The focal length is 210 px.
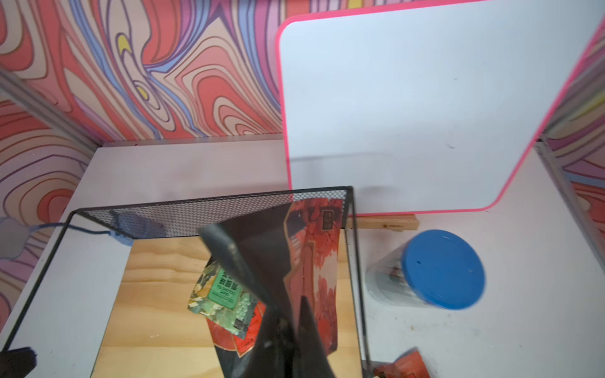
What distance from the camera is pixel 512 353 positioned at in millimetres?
321

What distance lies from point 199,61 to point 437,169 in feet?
1.568

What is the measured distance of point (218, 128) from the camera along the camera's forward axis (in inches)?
22.60

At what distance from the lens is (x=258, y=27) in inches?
14.83

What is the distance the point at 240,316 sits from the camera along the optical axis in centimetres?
23.3

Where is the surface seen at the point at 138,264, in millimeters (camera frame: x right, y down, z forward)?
(-202, 91, 275)

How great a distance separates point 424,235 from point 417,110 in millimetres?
154

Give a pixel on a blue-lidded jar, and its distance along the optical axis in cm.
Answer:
(441, 268), 19.9 cm

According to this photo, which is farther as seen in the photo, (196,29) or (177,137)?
(177,137)

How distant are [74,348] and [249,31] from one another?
639 mm

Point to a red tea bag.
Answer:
[314,262]

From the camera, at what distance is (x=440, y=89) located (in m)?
0.259

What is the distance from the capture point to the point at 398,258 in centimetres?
22.8

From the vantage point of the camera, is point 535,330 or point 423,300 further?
point 535,330

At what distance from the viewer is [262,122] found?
548mm

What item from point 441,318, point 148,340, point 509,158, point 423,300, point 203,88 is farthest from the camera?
point 203,88

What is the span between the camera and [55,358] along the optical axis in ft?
1.284

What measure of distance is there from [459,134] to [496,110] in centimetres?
4.4

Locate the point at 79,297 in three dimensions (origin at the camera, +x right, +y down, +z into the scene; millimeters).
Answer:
(-451, 213, 444)
